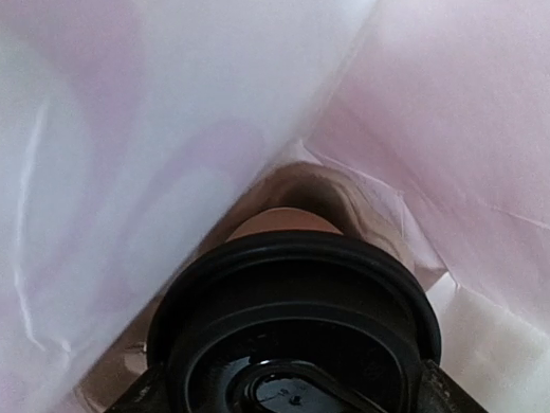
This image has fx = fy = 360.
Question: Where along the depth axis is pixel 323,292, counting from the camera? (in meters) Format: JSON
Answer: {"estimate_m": 0.080}

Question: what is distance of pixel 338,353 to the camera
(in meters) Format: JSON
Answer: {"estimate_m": 0.080}

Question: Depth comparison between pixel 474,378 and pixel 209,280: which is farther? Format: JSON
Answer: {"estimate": "pixel 474,378"}

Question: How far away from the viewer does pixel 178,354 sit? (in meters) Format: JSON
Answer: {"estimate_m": 0.081}

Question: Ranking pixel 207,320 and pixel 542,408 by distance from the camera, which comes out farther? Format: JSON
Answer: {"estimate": "pixel 542,408"}

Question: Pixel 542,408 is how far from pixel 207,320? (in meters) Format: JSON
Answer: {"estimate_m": 0.230}

